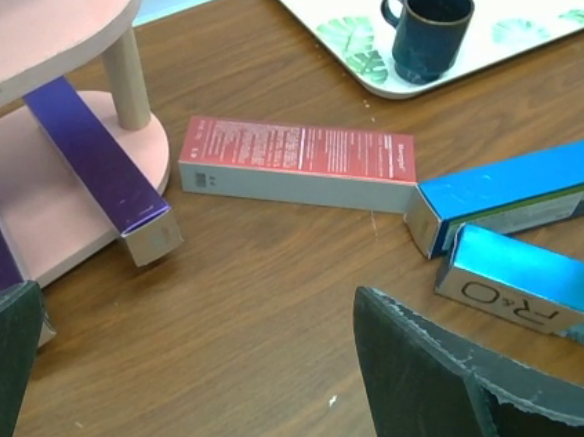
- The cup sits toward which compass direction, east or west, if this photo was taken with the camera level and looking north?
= east
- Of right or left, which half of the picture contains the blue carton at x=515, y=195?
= right
